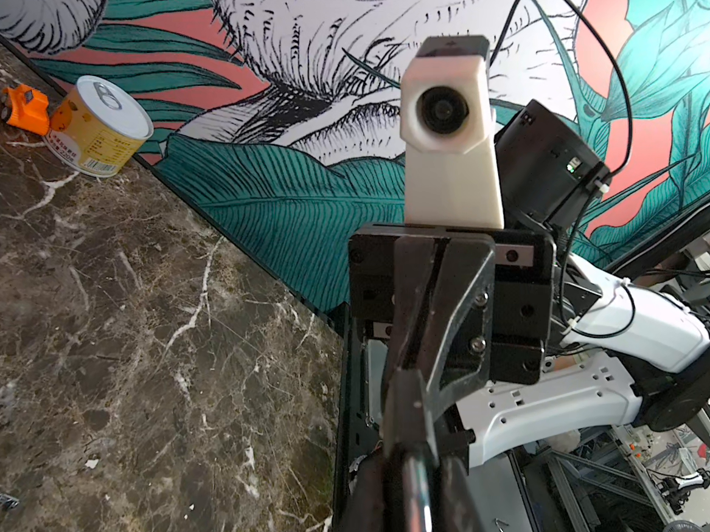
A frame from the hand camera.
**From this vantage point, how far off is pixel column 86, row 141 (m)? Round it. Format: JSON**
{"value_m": 0.44}

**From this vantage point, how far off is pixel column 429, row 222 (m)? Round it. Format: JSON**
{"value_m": 0.20}

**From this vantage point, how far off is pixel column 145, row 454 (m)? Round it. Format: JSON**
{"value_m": 0.35}

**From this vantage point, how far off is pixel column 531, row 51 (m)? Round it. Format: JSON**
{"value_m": 0.53}

